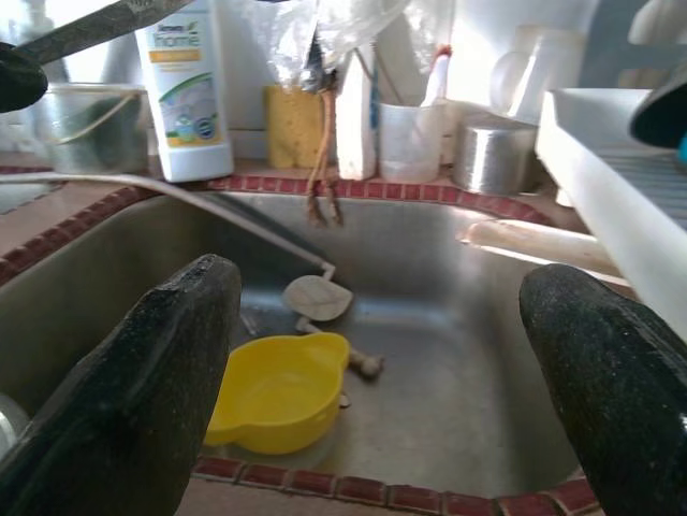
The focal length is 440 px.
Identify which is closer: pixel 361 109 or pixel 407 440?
pixel 407 440

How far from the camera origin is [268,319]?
50.9cm

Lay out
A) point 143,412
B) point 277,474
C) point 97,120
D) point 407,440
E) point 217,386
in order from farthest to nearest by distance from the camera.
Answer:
1. point 97,120
2. point 407,440
3. point 277,474
4. point 217,386
5. point 143,412

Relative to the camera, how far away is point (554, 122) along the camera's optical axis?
367 mm

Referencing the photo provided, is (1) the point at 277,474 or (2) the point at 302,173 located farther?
(2) the point at 302,173

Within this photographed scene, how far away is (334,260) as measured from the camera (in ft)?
1.653

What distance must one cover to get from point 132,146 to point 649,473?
521 mm

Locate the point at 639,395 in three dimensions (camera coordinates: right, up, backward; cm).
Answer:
(4.2, -2.1, -6.2)

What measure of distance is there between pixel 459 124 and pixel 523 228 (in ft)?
0.523

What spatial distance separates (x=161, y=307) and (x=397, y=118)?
1.341ft

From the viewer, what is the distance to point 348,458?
359 millimetres

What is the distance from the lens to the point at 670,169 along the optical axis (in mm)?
358

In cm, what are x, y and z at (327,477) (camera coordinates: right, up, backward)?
(-0.8, -9.5, -18.0)

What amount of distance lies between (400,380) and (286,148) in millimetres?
289

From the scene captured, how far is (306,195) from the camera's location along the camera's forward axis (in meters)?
0.477

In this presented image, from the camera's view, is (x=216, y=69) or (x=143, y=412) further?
(x=216, y=69)

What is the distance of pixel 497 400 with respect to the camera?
0.381 metres

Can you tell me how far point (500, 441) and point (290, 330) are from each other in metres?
0.249

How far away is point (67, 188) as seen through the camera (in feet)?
1.526

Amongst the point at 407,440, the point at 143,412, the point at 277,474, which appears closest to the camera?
the point at 143,412

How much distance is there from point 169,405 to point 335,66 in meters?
0.411

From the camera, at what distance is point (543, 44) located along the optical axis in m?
0.404

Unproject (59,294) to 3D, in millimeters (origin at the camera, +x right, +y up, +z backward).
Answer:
(-246, -37, -368)
